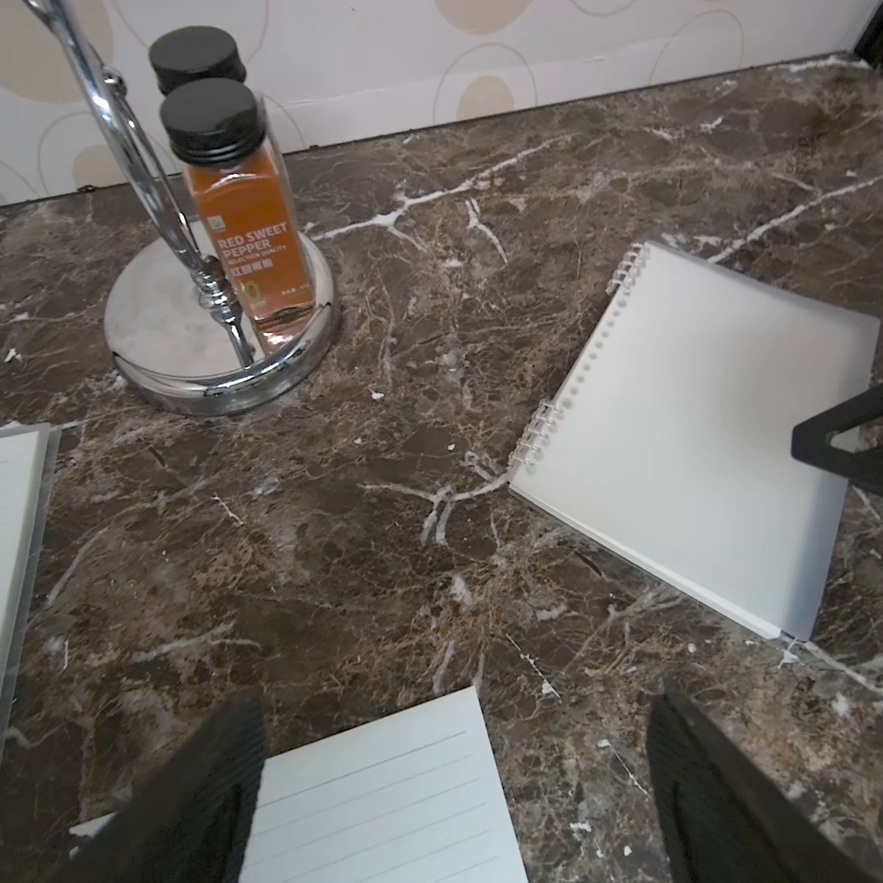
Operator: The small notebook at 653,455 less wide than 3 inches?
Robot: No.
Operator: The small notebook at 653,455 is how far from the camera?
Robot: 11.2 inches.
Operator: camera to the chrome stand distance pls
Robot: 11.6 inches.
